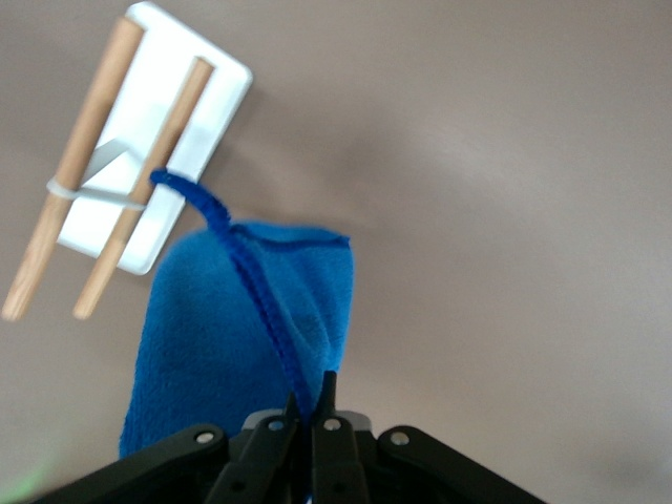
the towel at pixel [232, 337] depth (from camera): 6.8 inches
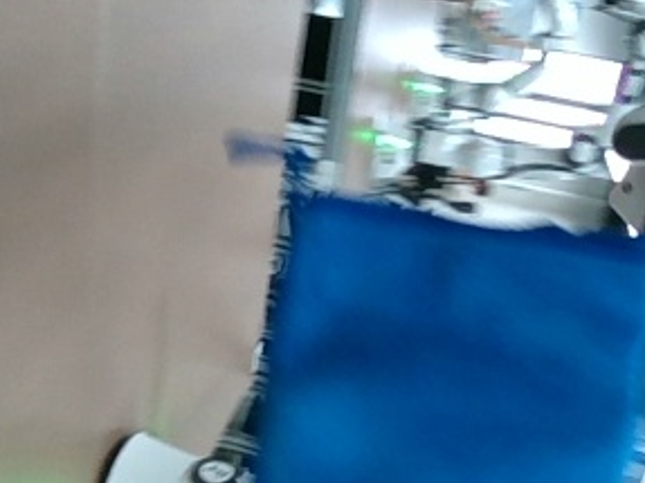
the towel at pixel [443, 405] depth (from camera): 5.3 inches
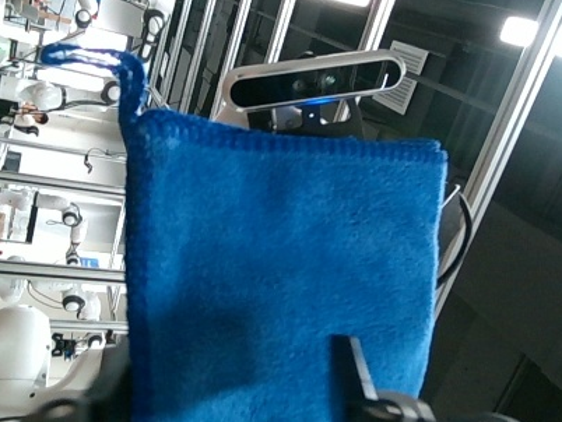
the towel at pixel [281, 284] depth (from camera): 6.0 inches
